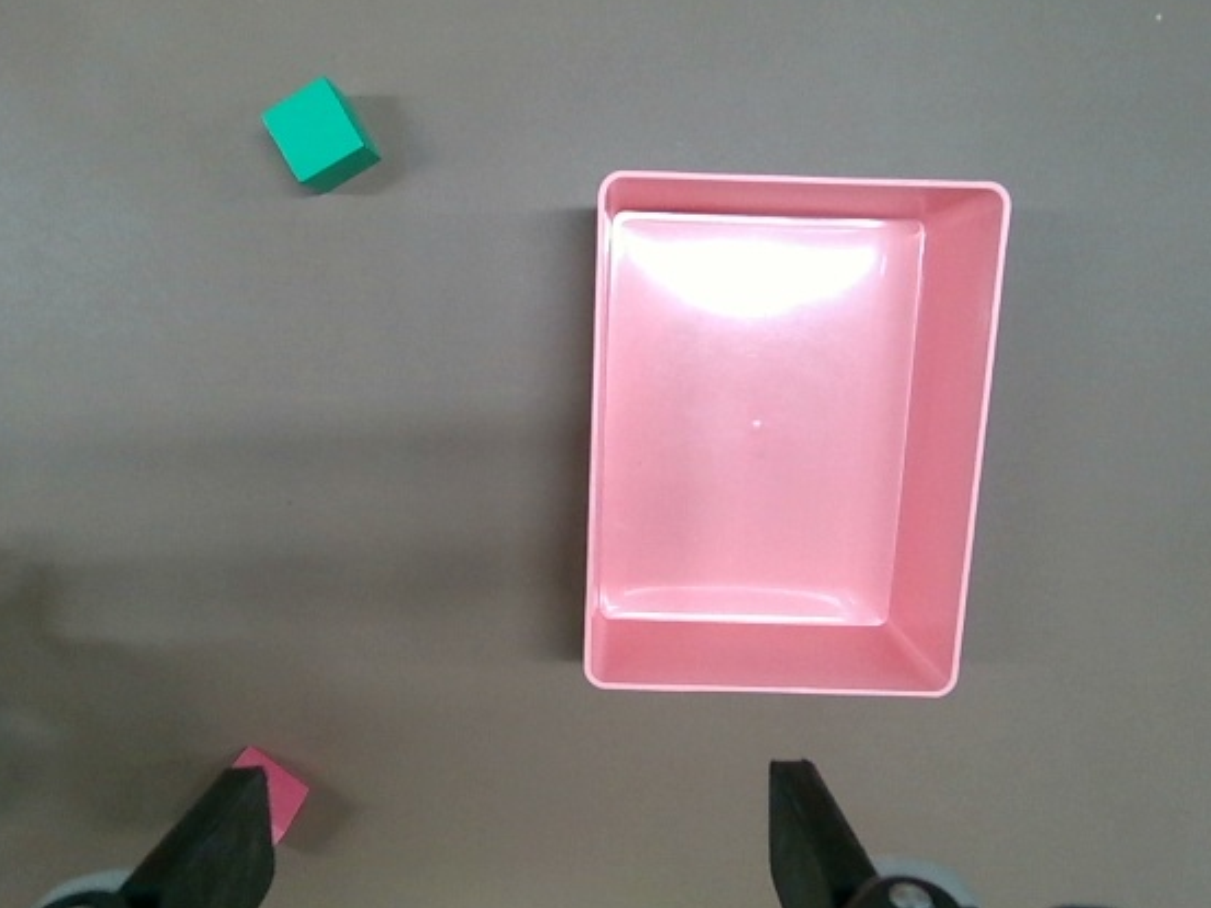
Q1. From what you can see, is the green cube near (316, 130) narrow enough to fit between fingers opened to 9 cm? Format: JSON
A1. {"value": true}

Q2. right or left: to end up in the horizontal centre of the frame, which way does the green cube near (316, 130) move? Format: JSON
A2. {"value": "right"}

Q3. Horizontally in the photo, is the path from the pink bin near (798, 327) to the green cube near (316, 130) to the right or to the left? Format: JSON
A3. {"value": "left"}

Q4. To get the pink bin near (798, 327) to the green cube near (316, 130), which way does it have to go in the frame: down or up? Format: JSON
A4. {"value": "up"}

